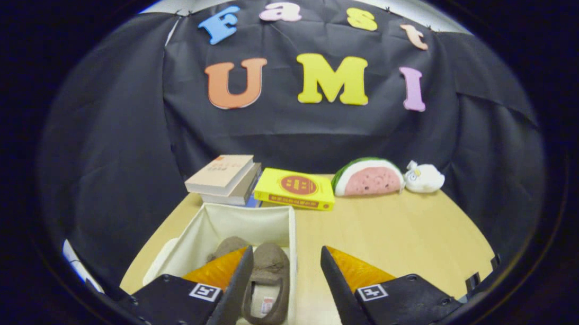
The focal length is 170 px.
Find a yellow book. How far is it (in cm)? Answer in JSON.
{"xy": [285, 188], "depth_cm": 56.0}
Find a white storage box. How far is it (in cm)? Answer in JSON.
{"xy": [261, 225], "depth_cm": 31.2}
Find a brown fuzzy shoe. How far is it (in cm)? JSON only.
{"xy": [266, 296], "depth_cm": 23.7}
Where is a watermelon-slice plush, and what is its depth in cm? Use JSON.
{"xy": [370, 175], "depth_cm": 57.8}
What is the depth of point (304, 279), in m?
0.300
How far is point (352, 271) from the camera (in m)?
0.094
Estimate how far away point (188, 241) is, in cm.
23.8
